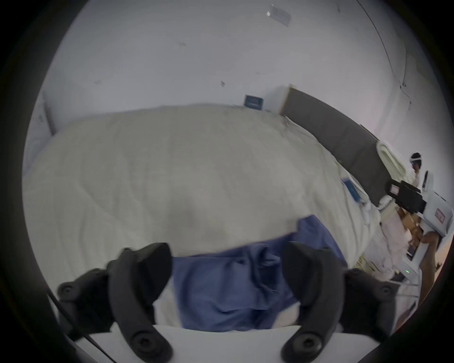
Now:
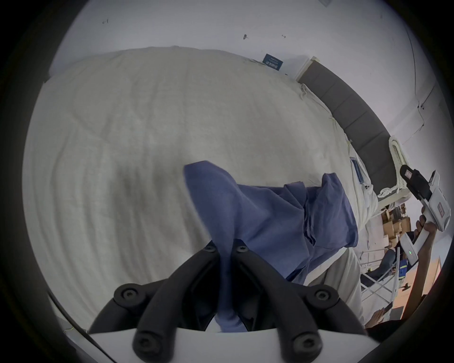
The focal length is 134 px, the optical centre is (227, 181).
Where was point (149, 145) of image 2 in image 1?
[149, 223]
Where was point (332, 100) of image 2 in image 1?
[315, 125]
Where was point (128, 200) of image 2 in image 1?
hidden
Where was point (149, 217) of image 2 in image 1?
hidden
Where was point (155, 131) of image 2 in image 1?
[151, 211]
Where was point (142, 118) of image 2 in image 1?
[141, 200]
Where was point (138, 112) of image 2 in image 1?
[137, 194]
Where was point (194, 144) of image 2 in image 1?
[180, 219]
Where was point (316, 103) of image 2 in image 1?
[299, 134]
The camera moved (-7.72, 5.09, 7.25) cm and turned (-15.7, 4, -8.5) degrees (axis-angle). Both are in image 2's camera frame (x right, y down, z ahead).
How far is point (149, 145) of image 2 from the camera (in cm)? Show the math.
Match in image 1: (149, 223)
Lens distortion: too large to triangulate
Depth by eye ≈ 18.2 cm
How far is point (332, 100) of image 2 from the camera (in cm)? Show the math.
Match in image 1: (315, 125)
Lens distortion: too large to triangulate
Depth by eye ≈ 62.5 cm
